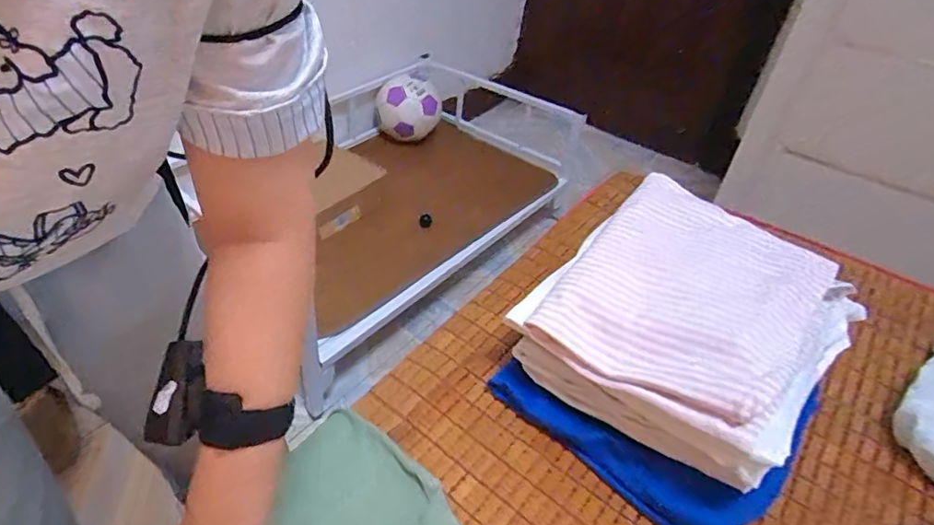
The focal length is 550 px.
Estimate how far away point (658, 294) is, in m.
0.521
